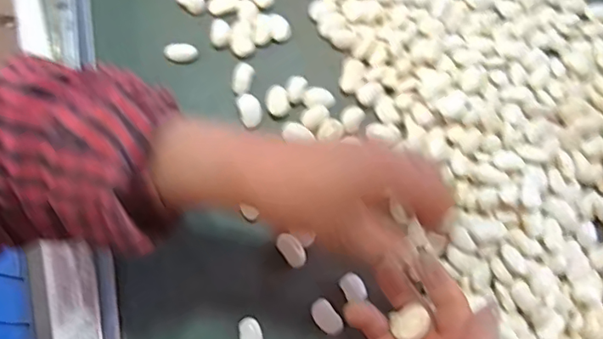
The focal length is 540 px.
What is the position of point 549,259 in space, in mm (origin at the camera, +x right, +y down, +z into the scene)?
(177, 64, 394)

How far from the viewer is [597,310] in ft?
1.289

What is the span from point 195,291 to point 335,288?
0.100 meters

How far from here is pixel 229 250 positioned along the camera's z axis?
39.6cm

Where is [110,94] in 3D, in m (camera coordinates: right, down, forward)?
(-0.096, -0.038, 0.268)

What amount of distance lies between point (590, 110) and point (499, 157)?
91 millimetres

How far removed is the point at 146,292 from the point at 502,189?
266 millimetres

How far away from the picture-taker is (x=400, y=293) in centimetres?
36.0

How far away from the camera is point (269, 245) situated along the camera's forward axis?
0.399m

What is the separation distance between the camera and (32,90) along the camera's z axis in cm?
26.1

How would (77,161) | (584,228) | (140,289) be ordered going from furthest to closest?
1. (584,228)
2. (140,289)
3. (77,161)

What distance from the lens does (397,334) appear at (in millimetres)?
348

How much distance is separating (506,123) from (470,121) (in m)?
0.028

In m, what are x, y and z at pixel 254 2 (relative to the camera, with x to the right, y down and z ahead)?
(-0.039, -0.139, 0.447)

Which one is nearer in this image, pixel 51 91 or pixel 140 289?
pixel 51 91

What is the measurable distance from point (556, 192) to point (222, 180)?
27.0 cm

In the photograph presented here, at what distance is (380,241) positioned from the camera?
0.944 ft

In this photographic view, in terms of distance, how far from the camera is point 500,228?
15.47 inches

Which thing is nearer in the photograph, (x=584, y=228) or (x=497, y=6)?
(x=584, y=228)

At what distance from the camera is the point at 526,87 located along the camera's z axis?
0.430m

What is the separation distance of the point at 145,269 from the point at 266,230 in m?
0.091

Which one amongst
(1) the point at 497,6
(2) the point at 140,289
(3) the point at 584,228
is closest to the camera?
(2) the point at 140,289
